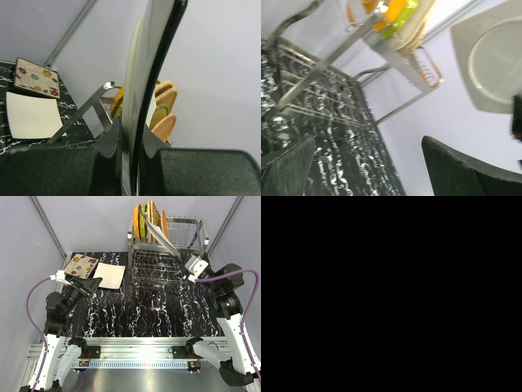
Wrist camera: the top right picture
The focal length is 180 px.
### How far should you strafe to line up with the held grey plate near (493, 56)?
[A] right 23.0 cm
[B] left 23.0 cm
A

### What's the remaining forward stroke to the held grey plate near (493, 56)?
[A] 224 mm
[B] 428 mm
A

